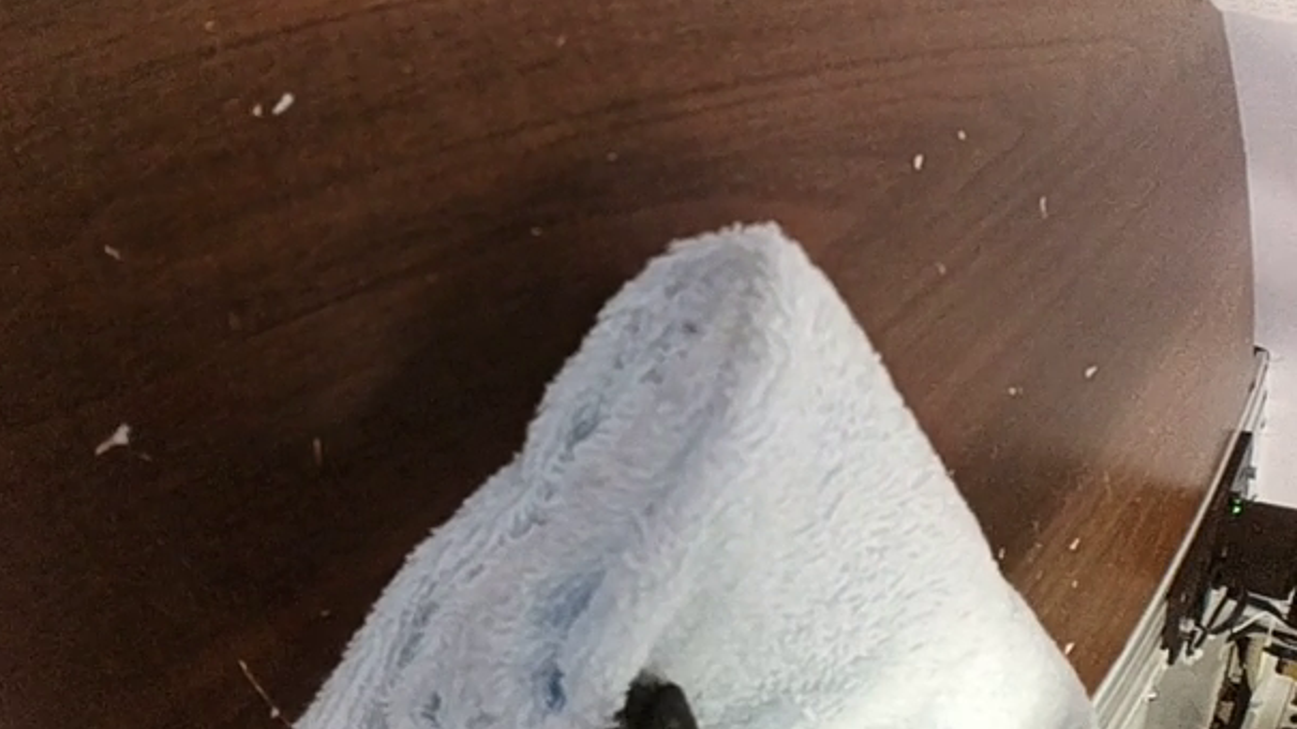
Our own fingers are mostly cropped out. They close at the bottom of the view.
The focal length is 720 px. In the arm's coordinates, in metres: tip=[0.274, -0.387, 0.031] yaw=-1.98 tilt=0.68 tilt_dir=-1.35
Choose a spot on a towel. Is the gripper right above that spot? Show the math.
Towel: at (727, 515)
Spot straight below the gripper: (563, 657)
Error right in the image ≈ 0.004 m
Error up in the image ≈ 0.033 m
Image right, in the arm's axes = (cos(yaw), sin(yaw)) = (cos(-1.98), sin(-1.98)) = (-0.398, -0.917)
Image up, in the arm's axes = (-sin(yaw), cos(yaw)) = (0.917, -0.398)
Move = error right · image right + error up · image up = 0.004 · (-0.398, -0.917) + 0.033 · (0.917, -0.398) = (0.029, -0.017) m
Target = tip + move = (0.274, -0.387) + (0.029, -0.017) = (0.303, -0.404) m
Distance to move = √(0.029² + (-0.017)²) = 0.034 m
Lined up (within 0.02 m)? 0.034 ≥ 0.02, so no
